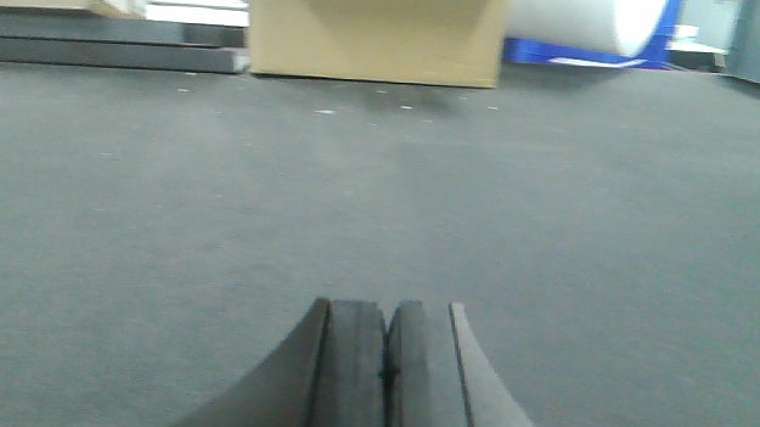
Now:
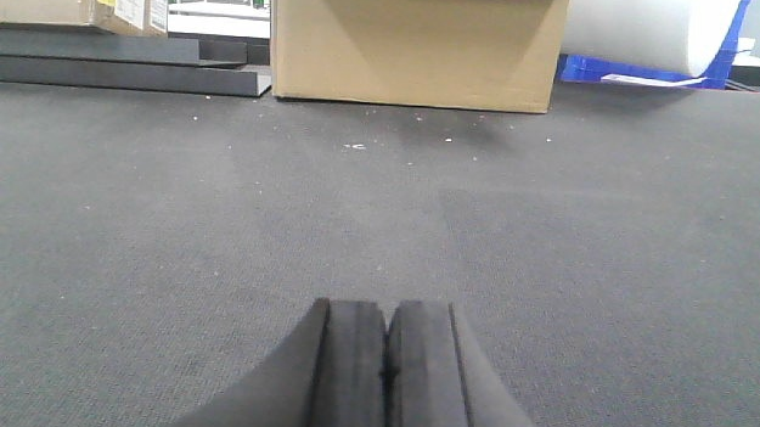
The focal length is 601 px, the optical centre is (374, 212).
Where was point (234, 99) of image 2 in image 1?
[214, 75]
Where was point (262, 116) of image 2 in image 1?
[241, 90]
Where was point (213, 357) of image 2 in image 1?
[223, 247]
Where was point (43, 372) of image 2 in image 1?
[98, 256]
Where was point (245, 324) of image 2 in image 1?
[244, 229]
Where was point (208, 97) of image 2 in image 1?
[191, 74]
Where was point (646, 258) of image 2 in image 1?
[558, 189]
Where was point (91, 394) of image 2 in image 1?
[138, 267]
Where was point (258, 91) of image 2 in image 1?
[236, 69]
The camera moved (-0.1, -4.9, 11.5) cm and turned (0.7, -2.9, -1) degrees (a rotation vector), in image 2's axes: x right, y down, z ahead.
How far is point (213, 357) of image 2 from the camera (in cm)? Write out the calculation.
Match in image 1: (223, 247)
Lens distortion: small
Corrected for the turn = (223, 247) rotated by (-0.7, 2.9, 1) degrees = (254, 252)
Parallax in y = 252 - 357 = -105 px
Pixels from centre = 252 - 212 = 40 px
Depth = (focal length · move down - pixels from centre · move ahead) / parallax = (601 · (-4.9) - 40 · 11.5) / (-105) = (-2944.9 - 460) / (-105) = -3404.9 / (-105) = 32.4 cm
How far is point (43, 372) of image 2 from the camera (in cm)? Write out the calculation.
Match in image 1: (98, 256)
Lens distortion: small
Corrected for the turn = (98, 256) rotated by (-0.7, 2.9, 1) degrees = (133, 258)
Parallax in y = 258 - 372 = -114 px
Pixels from centre = 258 - 212 = 46 px
Depth = (focal length · move down - pixels from centre · move ahead) / parallax = (601 · (-4.9) - 46 · 11.5) / (-114) = (-2944.9 - 529) / (-114) = -3473.9 / (-114) = 30.5 cm
